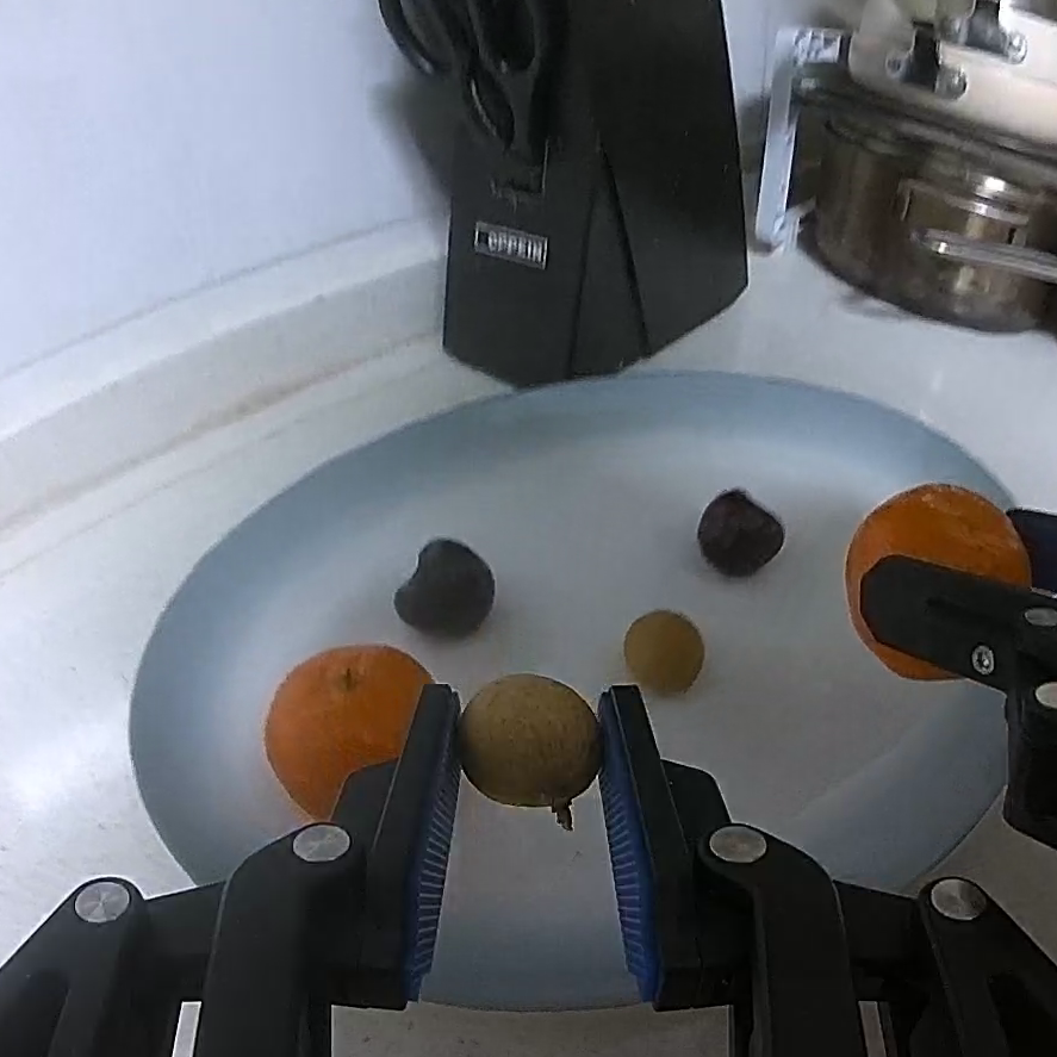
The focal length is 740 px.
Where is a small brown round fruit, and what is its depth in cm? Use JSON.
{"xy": [665, 650], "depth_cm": 20.1}
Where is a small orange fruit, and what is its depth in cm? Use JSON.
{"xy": [341, 709], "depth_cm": 16.0}
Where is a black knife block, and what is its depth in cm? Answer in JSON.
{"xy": [585, 257], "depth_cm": 28.7}
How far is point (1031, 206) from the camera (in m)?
0.35
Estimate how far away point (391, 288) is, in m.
0.36
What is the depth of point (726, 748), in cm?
19.3
